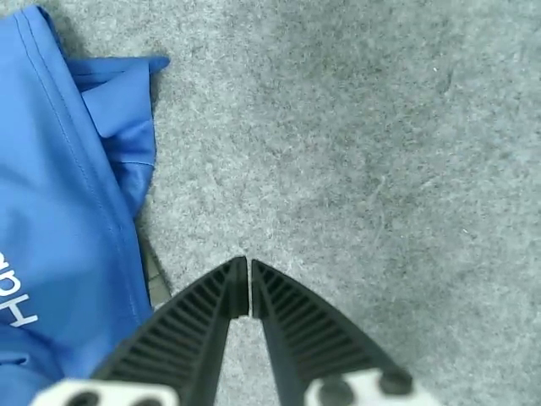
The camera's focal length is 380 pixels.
Input: What's the camera's distance to pixel (321, 90) in centimetres?
Output: Roughly 24 centimeters.
Input: Give me the depth of pixel (476, 341). Give it in centimetres.
Output: Roughly 26 centimeters.
Input: Given 12 centimeters, is pixel (311, 161) nearer the camera than that? (yes/no)
Output: No.
Input: What's the distance from my viewpoint to pixel (480, 324) in centimetres?
Output: Roughly 25 centimeters.
Input: Compared with pixel (223, 310), is pixel (396, 306) farther from the camera? (yes/no)
Output: Yes.
Input: Pixel (244, 45) is how far from the camera in centimetres?
Output: Roughly 24 centimeters.
Input: What's the distance between pixel (480, 324) and pixel (396, 306) in centimetres?
Output: Roughly 6 centimeters.
